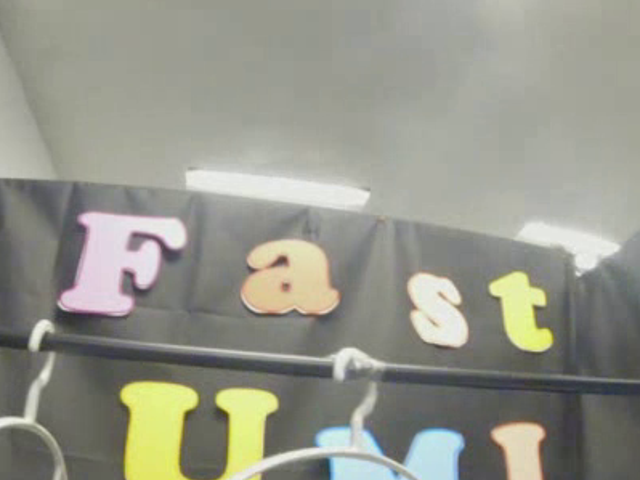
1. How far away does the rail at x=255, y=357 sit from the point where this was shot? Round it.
42 centimeters.
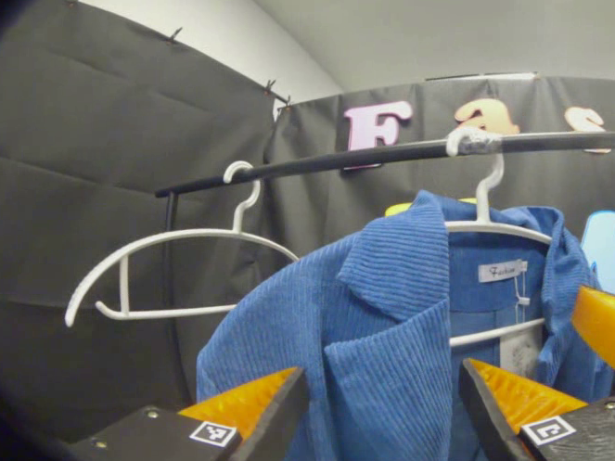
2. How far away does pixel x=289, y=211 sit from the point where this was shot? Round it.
115 centimeters.
